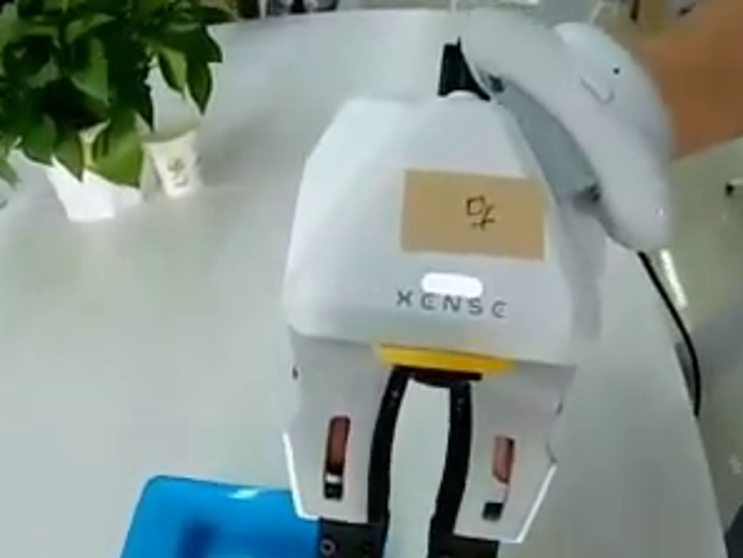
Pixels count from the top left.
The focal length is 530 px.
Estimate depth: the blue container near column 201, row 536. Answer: 11.6 inches
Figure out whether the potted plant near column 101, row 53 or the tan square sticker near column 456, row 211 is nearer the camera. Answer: The tan square sticker
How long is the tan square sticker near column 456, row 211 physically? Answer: 1.0 inches
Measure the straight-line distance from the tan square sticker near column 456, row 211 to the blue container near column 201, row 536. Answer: 11.1 inches
